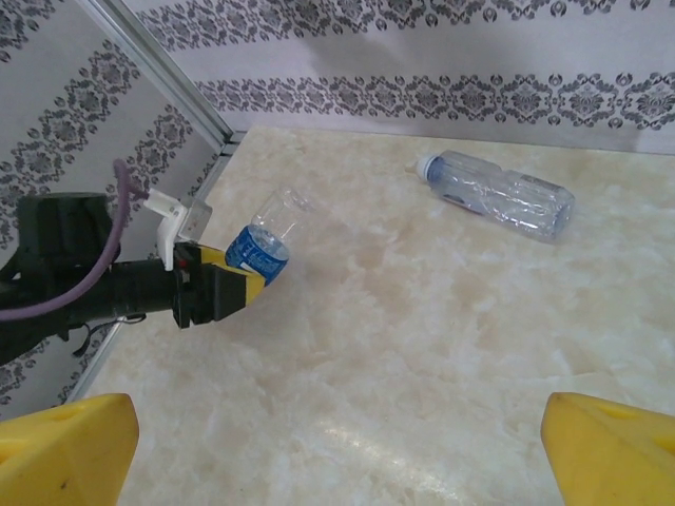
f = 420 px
Input: How much distance separates the camera from the table @ 401,306, in centimetres?
Output: 48.4 cm.
Input: Give me the depth of pixel 537,242. (Unit: centimetres)
Output: 45.3 cm.
Input: Which lies at a shorter distance from the camera: pixel 257,412 or pixel 231,71?
Output: Pixel 257,412.
Input: which is nearer, pixel 235,176 or pixel 296,63
Output: Pixel 296,63.
